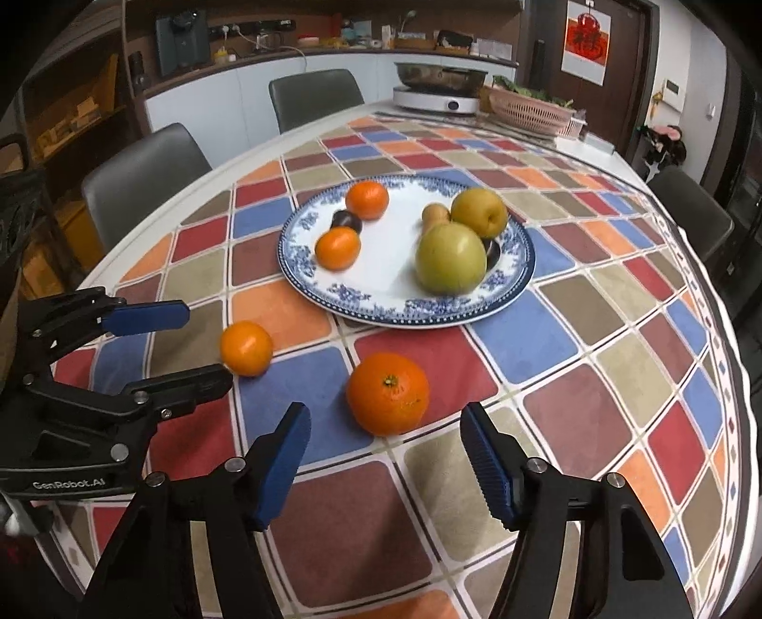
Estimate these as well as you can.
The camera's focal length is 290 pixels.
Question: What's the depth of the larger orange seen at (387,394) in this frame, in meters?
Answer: 0.128 m

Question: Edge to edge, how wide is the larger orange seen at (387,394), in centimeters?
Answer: 4.0 cm

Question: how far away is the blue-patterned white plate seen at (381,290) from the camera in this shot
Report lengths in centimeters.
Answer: 20.3 cm

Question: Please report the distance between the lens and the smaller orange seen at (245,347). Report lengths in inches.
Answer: 6.0 in

